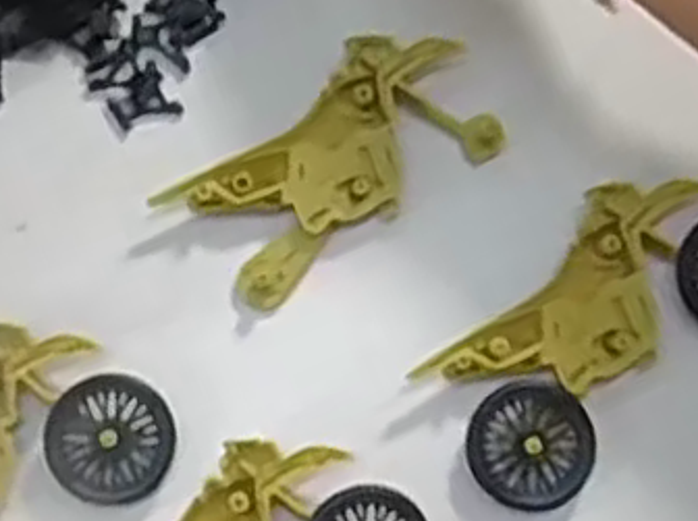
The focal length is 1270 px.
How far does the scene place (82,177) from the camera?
40.2 cm

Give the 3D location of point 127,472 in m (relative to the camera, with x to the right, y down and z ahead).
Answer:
(-0.066, 0.063, 0.376)

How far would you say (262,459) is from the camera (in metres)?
0.370

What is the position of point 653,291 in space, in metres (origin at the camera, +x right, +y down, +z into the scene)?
(0.094, 0.010, 0.395)

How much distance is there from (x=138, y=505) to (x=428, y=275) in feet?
0.374

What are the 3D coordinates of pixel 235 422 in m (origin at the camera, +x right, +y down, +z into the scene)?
(-0.034, 0.049, 0.383)

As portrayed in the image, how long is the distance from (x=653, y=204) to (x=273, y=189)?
0.384ft

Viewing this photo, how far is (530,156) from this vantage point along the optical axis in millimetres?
406

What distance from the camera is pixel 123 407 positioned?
37.7 cm

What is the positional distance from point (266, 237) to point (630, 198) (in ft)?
0.372

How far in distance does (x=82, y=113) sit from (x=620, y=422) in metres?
0.195

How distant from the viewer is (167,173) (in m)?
0.404

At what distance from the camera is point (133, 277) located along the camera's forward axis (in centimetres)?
39.6

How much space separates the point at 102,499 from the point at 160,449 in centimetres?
2.3

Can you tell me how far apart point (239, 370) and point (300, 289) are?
0.032 meters

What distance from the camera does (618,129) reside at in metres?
0.415

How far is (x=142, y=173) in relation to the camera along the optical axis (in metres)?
0.404

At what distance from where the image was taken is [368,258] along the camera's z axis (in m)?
0.400
